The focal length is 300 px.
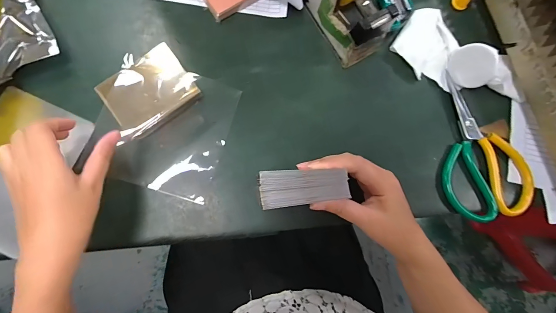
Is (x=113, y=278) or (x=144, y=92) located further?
(x=113, y=278)

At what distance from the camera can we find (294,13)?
399mm

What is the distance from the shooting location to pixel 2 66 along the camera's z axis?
0.33 meters

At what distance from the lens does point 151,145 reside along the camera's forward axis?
35.9 cm

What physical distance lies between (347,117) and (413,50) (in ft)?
0.41

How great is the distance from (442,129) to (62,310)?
45.7cm

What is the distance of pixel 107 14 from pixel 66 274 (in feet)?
1.03

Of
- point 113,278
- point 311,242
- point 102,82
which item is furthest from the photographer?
point 113,278

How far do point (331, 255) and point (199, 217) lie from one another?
24.5cm

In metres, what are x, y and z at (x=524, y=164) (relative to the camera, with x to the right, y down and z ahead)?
(0.306, 0.009, 0.397)

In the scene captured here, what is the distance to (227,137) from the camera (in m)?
0.37

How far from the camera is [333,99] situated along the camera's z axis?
0.40 m

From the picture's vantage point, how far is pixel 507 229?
1.02 metres

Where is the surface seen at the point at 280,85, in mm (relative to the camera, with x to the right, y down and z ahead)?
(2, -94, 388)

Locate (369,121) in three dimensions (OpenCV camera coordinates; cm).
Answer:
(11.6, -4.5, 38.9)

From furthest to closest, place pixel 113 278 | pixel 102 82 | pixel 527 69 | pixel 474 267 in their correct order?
pixel 474 267
pixel 113 278
pixel 527 69
pixel 102 82

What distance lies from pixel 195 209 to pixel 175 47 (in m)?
0.21

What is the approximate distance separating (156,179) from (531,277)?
126.5 centimetres

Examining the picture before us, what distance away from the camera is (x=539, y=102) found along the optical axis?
0.38 metres

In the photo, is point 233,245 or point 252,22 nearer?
point 252,22

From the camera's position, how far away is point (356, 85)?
15.55 inches

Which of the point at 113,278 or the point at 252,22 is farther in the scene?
the point at 113,278

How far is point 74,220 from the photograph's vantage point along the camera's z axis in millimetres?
248
